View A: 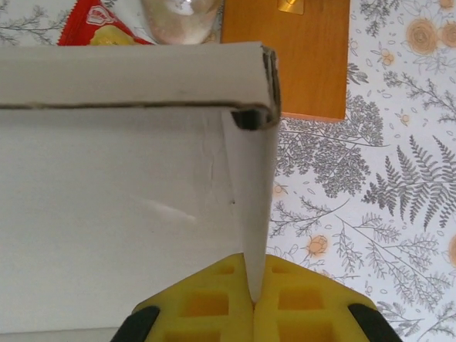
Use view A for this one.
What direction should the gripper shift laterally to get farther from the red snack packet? right
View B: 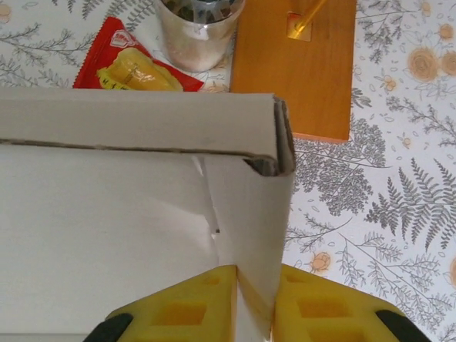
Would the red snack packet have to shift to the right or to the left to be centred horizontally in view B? right
